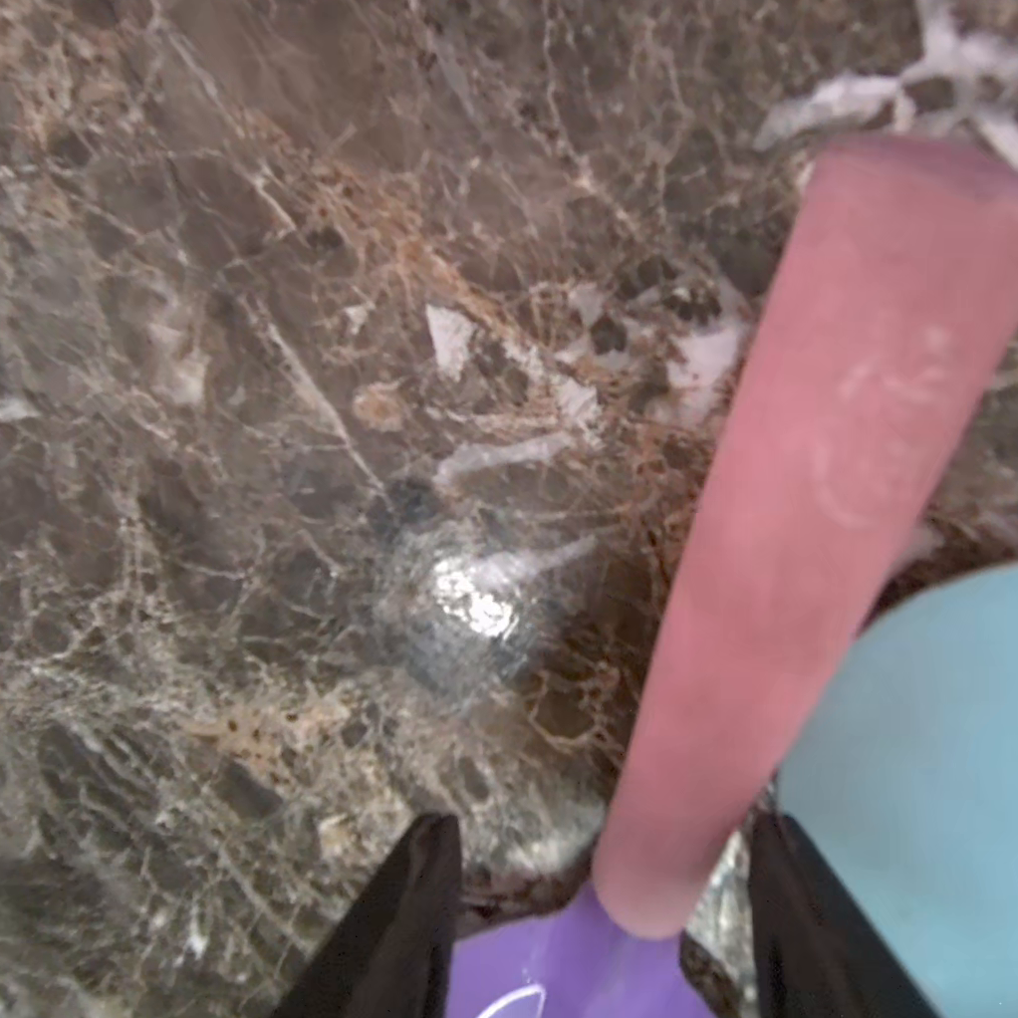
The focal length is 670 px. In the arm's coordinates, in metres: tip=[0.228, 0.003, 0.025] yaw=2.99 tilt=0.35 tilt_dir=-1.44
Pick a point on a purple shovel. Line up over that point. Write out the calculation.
Purple shovel: pixel (827, 455)
Spot straight below the gripper: (604, 839)
Gap right in the picture ≈ 0.025 m
Gap up in the picture ≈ 0.054 m
Picture right, in the arm's axes = (cos(yaw), sin(yaw)) = (cos(2.99), sin(2.99)) = (-0.989, 0.151)
Picture up, in the arm's axes = (-sin(yaw), cos(yaw)) = (-0.151, -0.989)
Move = gap right × picture right + gap up × picture up = 0.025 × (-0.989, 0.151) + 0.054 × (-0.151, -0.989) = (-0.033, -0.050) m
New position = tip + move = (0.228, 0.003) + (-0.033, -0.050) = (0.195, -0.047) m
Distance to move = √((-0.033)² + (-0.050)²) = 0.060 m
Lined up before the move (within 0.02 m)? 0.060 ≥ 0.02, so no
